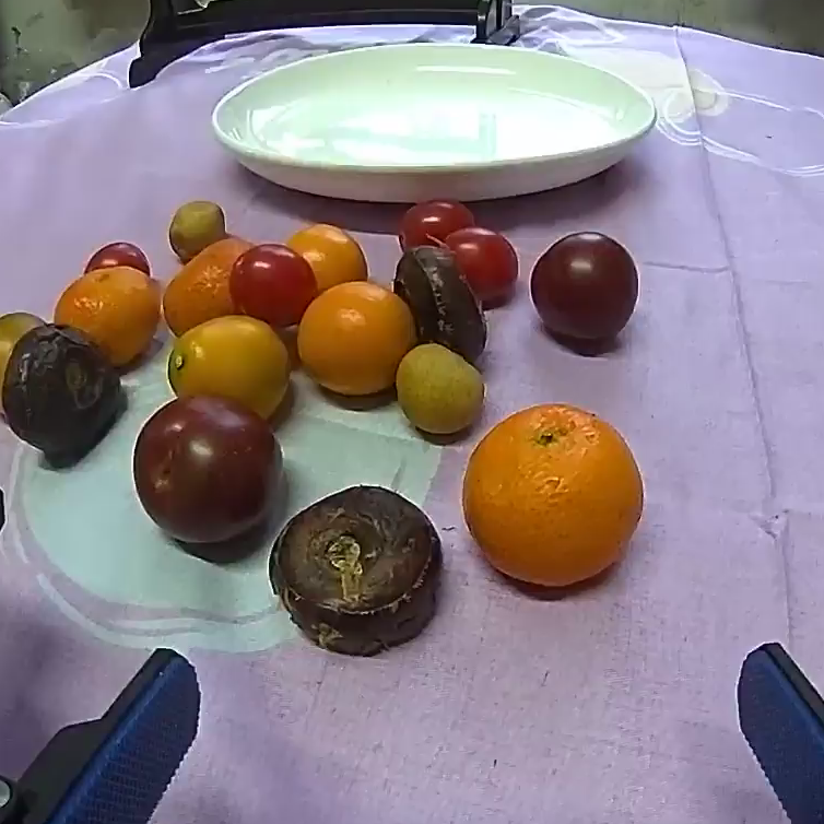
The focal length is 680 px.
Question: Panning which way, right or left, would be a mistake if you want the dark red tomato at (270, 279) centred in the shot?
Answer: Right

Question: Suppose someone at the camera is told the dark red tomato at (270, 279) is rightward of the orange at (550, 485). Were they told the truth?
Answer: No

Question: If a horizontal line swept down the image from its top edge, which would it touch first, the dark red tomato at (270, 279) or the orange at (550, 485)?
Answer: The dark red tomato

